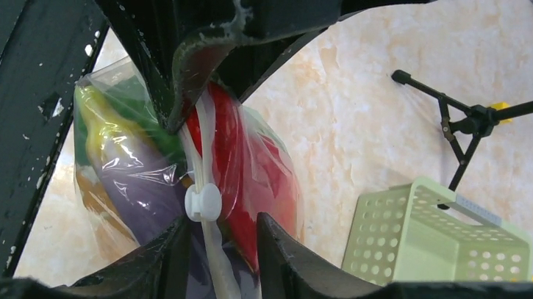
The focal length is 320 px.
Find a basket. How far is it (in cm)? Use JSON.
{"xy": [476, 258], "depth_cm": 42.1}
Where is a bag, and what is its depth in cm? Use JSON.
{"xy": [151, 176], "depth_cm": 14.6}
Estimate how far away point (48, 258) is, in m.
0.263
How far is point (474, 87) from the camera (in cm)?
50.4
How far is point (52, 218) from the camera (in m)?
0.267
